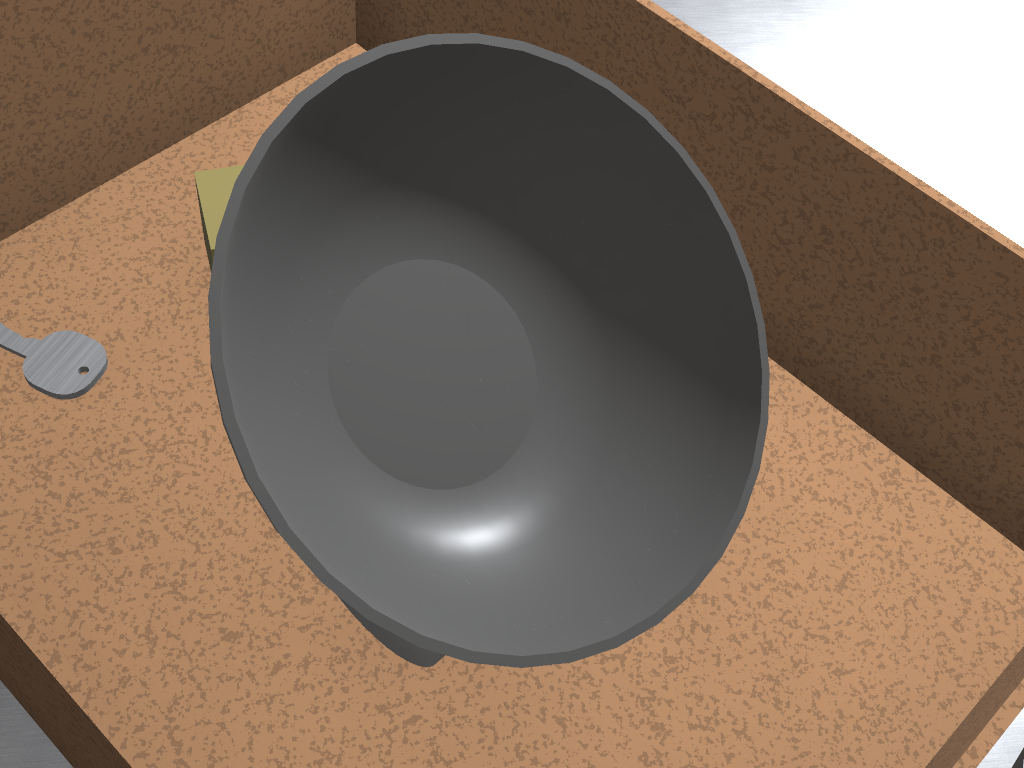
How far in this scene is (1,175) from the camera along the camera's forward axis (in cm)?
51.2

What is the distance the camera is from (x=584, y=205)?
1.359 ft

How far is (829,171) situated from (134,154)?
0.955 ft

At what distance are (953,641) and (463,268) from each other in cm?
22.0

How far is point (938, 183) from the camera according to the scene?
60.6 cm

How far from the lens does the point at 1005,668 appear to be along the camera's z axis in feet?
1.506

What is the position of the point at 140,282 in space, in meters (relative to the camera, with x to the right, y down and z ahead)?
(-0.149, -0.041, 0.527)

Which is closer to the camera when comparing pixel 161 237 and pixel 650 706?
pixel 650 706

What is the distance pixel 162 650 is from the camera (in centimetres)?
43.7

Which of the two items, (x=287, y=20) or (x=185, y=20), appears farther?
(x=287, y=20)

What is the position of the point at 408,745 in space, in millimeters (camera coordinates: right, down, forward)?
(-33, 117, 425)

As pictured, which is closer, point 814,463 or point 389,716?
point 389,716

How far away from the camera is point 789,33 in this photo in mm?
660

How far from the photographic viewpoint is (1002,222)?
0.594 m

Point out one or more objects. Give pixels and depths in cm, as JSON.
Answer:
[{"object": "bowl", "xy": [488, 350], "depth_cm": 41.1}]

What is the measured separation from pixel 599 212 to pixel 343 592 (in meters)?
0.158

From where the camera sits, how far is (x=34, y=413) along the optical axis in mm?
487

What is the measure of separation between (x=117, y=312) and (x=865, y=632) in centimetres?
30.8
